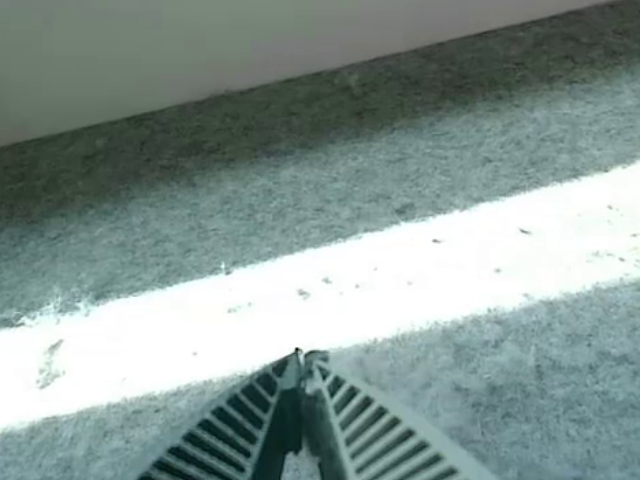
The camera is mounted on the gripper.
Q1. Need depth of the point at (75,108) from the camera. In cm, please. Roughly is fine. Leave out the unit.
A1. 44

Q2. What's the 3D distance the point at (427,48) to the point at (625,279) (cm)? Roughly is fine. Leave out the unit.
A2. 26

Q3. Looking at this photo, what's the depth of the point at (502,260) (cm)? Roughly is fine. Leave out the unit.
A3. 29

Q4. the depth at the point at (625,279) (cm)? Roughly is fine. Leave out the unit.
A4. 27

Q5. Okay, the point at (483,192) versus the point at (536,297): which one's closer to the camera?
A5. point at (536,297)

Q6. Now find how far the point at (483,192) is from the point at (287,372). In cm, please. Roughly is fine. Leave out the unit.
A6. 23

